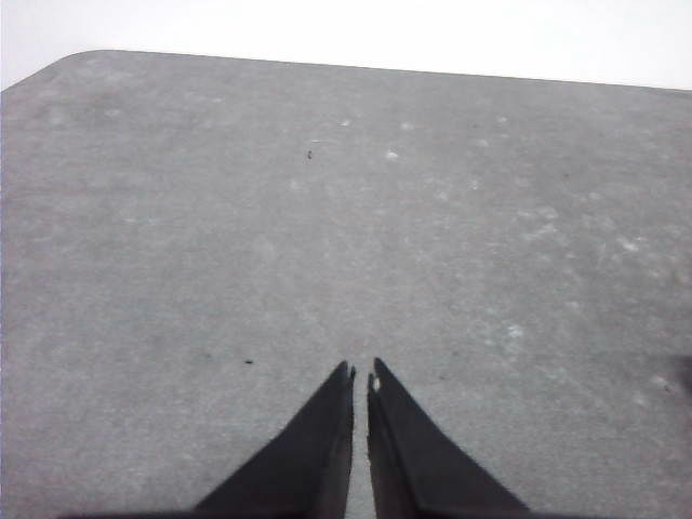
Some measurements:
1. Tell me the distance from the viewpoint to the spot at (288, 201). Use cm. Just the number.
39.0
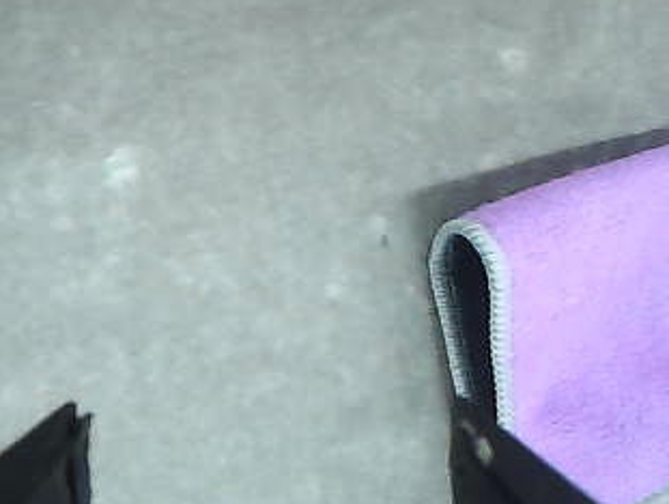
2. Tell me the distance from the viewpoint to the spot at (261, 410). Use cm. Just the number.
27.1
